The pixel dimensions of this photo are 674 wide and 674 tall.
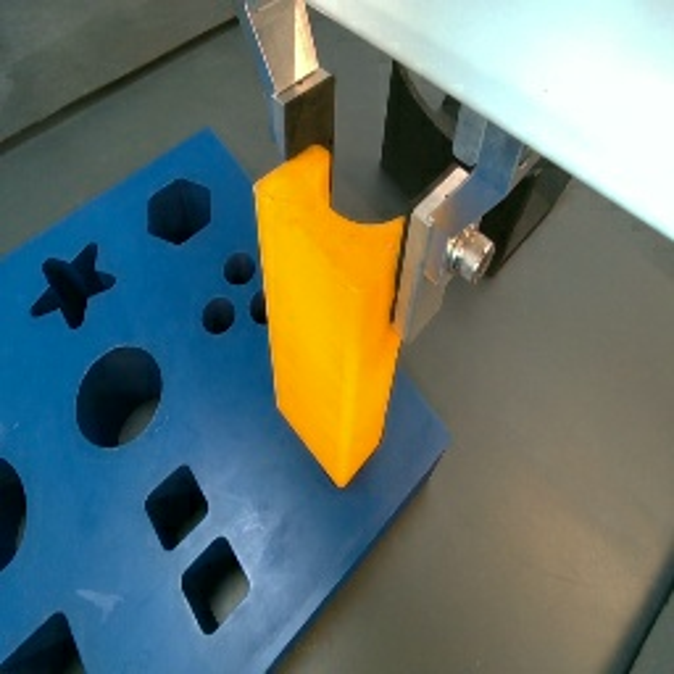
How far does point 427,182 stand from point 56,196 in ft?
0.974

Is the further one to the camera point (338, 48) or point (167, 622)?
point (338, 48)

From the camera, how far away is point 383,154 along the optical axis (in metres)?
0.344

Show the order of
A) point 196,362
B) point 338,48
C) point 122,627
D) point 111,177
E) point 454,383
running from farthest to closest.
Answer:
point 338,48 > point 111,177 > point 454,383 > point 196,362 > point 122,627

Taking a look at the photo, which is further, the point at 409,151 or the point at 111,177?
the point at 111,177

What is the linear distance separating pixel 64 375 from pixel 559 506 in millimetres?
283

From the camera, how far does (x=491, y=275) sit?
307 mm

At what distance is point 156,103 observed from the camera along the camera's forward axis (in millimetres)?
377

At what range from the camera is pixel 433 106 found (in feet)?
1.260

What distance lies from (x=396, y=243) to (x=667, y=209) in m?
0.065

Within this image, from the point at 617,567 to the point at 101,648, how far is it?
263 millimetres

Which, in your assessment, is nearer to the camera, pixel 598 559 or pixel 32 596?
pixel 32 596

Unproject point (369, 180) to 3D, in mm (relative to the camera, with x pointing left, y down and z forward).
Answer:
(-34, -100, 345)

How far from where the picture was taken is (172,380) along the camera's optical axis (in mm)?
214

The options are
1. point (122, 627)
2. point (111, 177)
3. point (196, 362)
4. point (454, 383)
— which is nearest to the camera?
point (122, 627)

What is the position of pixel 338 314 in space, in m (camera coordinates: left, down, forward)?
(-0.003, -0.006, 0.124)

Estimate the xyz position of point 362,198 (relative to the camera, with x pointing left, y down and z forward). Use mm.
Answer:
(-27, -86, 336)

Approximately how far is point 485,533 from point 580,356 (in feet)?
0.399

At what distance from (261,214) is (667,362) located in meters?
0.298

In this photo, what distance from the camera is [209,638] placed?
16.9cm

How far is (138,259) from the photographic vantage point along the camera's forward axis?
24.5 cm

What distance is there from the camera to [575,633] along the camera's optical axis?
217 millimetres

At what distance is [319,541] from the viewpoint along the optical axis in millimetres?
185
